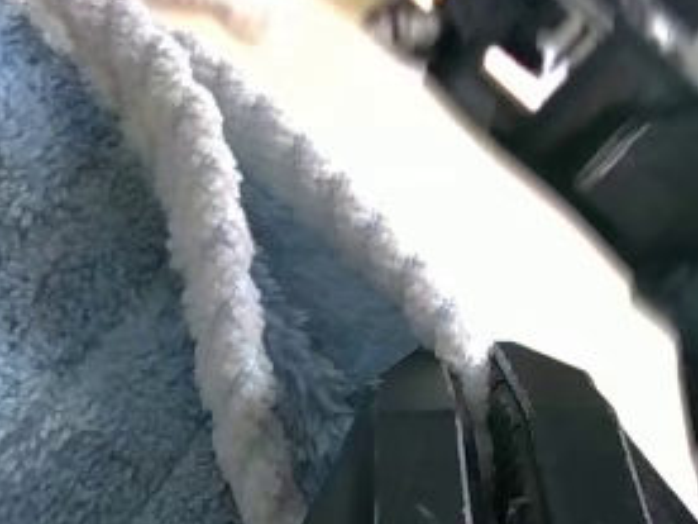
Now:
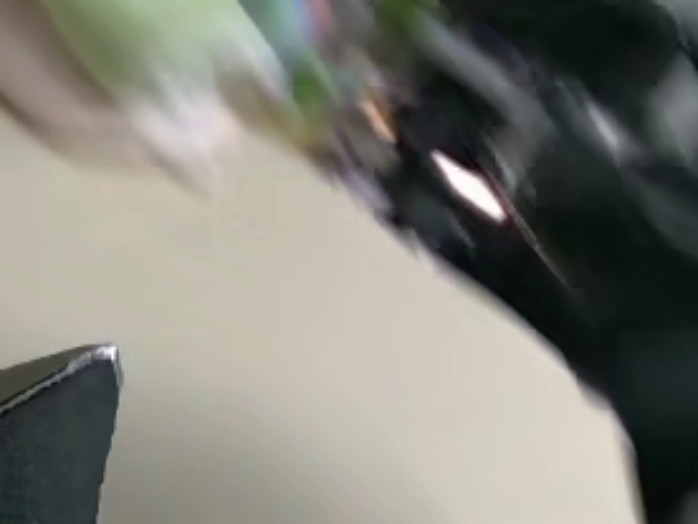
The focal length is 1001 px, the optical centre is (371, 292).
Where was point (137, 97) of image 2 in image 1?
out of view
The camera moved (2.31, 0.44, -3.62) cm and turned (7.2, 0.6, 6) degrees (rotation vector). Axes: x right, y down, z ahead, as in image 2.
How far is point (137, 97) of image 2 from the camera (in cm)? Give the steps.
In image 1: out of view, so can't triangulate
Estimated depth ~ 45.0 cm
